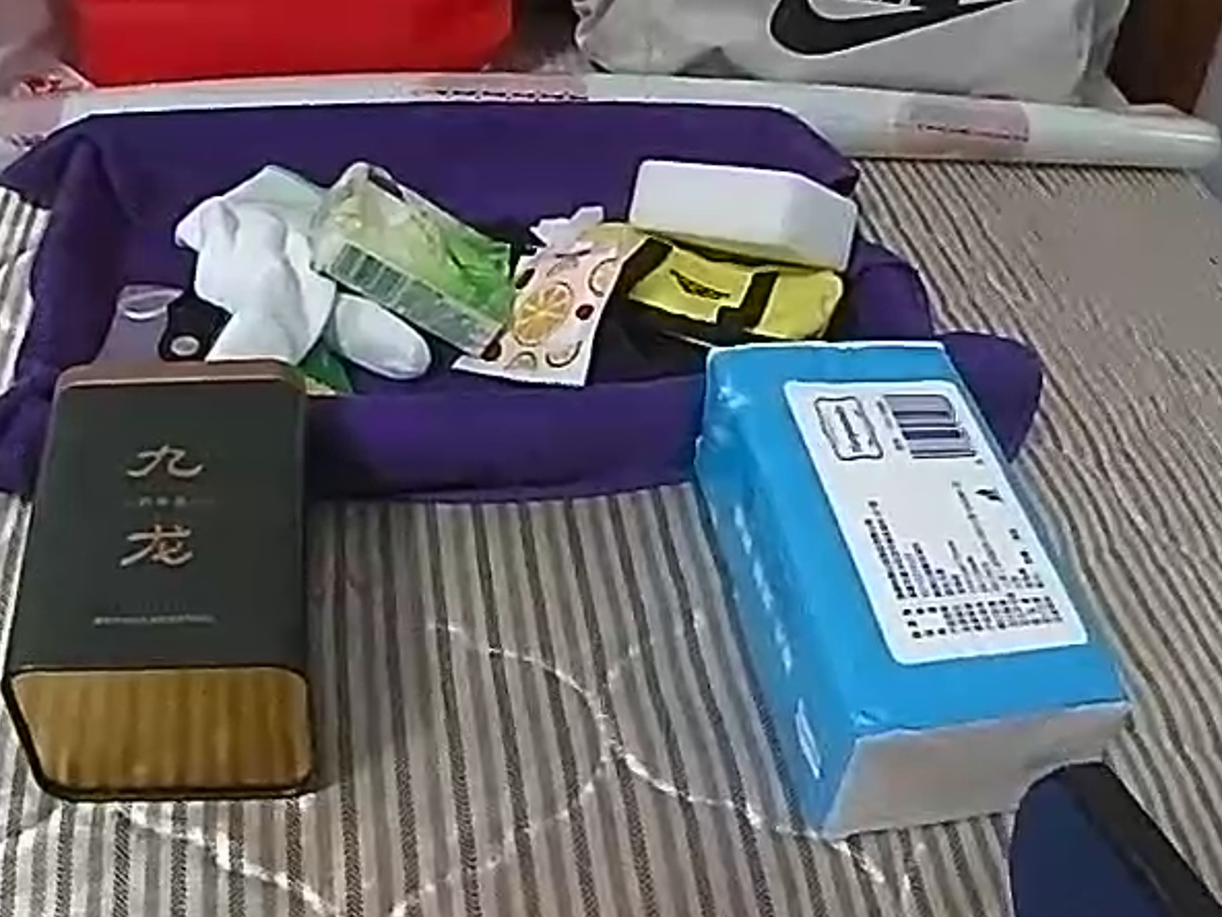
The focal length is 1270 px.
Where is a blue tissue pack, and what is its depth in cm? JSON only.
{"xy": [903, 579], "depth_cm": 34.4}
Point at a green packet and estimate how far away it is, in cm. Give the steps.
Pixel: (417, 259)
Edges: (320, 211), (509, 321)
Size in the image = √((509 - 320)² + (321 - 211)²) = 219 px
Real size ≈ 8.2 cm
Depth = focal length · real size / size in the image = 1270 · 8.2 / 219 = 47.6 cm
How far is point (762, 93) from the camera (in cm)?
61.3
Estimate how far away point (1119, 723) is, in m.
0.33
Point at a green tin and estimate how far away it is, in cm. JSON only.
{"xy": [170, 579], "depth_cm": 32.3}
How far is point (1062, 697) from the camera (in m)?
0.32
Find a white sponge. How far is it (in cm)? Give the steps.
Pixel: (748, 211)
Edges: (632, 192), (854, 228)
Size in the image = √((854 - 632)² + (228 - 192)²) = 225 px
Real size ≈ 9.3 cm
Depth = focal length · real size / size in the image = 1270 · 9.3 / 225 = 52.5 cm
